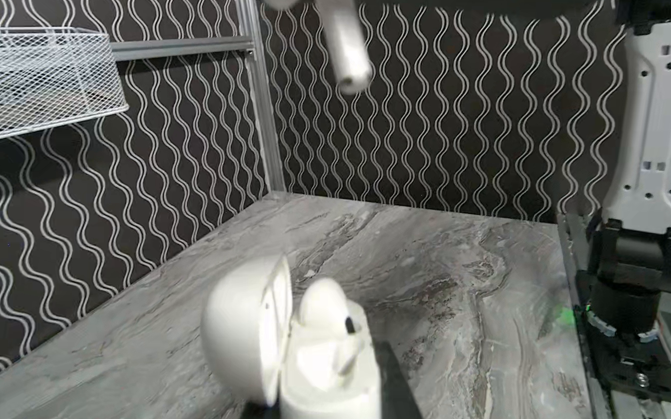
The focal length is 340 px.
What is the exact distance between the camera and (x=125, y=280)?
2.232 feet

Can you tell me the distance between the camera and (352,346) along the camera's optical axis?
0.253ft

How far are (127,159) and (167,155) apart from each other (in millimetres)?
86

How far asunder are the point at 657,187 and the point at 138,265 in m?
0.82

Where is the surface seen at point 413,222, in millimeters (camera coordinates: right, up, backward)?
(171, -23, -740)

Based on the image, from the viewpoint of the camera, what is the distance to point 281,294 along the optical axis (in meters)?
0.08

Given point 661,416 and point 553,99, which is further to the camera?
point 553,99

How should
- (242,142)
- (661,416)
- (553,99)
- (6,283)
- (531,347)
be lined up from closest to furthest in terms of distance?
(661,416) → (531,347) → (6,283) → (553,99) → (242,142)

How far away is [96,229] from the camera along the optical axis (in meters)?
0.62

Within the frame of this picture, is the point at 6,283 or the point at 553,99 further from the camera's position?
the point at 553,99

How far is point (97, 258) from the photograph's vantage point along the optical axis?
24.87 inches

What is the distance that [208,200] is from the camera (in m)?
0.84

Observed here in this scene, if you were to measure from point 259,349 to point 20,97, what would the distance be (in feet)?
1.68

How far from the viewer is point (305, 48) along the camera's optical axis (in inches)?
32.41

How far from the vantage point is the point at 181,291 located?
0.62 meters

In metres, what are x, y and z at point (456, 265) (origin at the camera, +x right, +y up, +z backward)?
(0.211, -0.087, -0.597)

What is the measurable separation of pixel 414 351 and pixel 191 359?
0.991 ft

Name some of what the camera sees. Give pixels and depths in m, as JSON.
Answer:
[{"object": "glossy white charging case", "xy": [331, 415], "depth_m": 0.064}]
